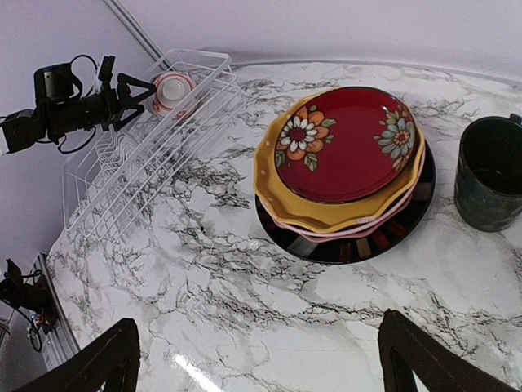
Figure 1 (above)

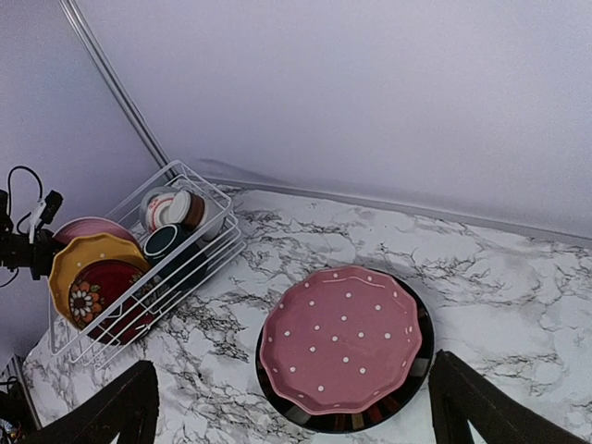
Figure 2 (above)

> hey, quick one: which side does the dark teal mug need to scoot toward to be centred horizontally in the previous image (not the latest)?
left
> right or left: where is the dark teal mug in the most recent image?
left
